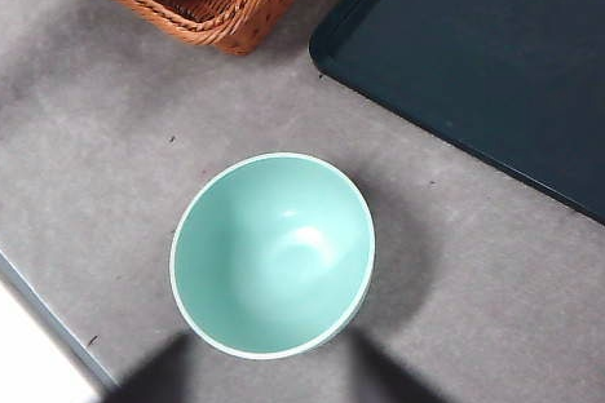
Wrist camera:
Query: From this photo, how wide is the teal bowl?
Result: Approximately 12.4 centimetres
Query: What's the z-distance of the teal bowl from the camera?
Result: Approximately 38.1 centimetres
